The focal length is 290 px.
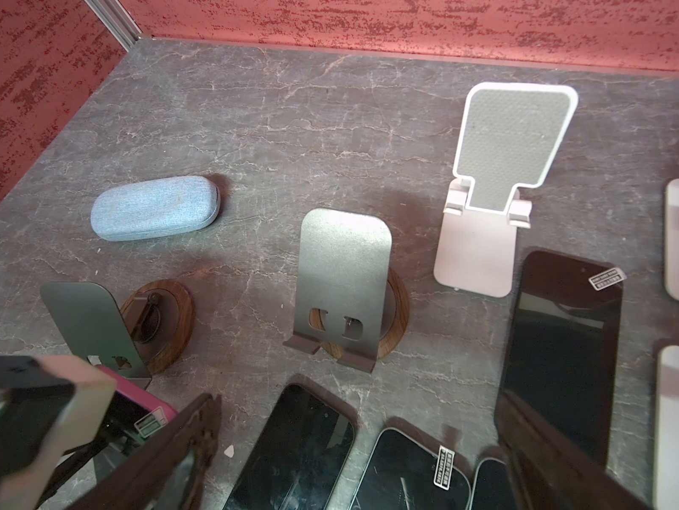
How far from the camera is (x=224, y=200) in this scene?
360 mm

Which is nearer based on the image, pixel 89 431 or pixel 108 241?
pixel 89 431

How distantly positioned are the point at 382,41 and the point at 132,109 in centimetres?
41.1

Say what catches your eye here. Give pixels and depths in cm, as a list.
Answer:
- pink phone (138, 404): 16.8 cm

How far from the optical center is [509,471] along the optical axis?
87 millimetres

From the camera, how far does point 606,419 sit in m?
0.199

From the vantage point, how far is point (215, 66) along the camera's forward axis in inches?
18.53

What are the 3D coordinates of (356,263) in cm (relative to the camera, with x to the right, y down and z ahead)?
(1.2, 0.5, 19.6)

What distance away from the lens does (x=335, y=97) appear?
38.6 cm

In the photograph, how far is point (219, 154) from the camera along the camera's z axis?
0.392 meters

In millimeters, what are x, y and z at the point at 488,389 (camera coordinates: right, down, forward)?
(120, 101, 227)

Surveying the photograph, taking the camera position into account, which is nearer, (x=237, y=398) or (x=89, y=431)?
(x=89, y=431)

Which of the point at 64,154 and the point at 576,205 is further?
the point at 64,154

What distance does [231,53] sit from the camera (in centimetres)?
47.5

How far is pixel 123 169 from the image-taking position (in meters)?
0.422

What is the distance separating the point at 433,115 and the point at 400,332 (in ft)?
0.803

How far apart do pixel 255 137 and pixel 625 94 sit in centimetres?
43.5

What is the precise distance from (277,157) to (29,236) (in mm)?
362
